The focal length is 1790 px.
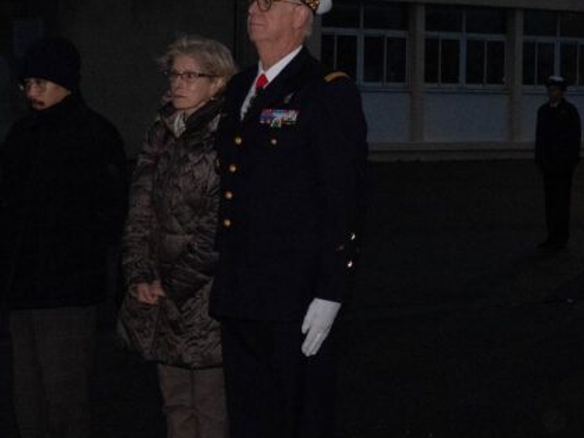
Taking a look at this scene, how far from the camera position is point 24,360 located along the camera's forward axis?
6.80m

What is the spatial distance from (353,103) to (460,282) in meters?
10.1

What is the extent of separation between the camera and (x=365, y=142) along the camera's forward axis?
5977 millimetres

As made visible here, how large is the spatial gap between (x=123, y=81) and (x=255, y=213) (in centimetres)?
3704

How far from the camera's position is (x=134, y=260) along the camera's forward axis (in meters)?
6.59

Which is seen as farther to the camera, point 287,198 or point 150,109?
point 150,109

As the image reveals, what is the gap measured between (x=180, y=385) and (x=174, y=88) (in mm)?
1101

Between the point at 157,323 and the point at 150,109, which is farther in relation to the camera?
the point at 150,109

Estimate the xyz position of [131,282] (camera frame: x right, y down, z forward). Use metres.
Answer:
(-0.59, 0.24, 6.62)

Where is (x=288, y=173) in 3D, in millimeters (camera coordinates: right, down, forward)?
(-11, -150, 5888)

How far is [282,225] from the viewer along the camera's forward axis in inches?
232

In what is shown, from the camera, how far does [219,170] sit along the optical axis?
6.19 m

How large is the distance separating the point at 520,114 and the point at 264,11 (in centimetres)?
4800

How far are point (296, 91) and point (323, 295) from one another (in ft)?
2.28

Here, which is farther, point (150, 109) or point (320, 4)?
point (150, 109)

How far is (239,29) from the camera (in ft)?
148

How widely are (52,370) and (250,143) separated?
4.42 feet

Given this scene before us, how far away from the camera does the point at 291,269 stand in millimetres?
5849

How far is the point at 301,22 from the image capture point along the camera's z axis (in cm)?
608

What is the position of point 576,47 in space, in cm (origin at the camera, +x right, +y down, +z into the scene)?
(859, -516, 5434)

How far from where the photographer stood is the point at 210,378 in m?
6.59
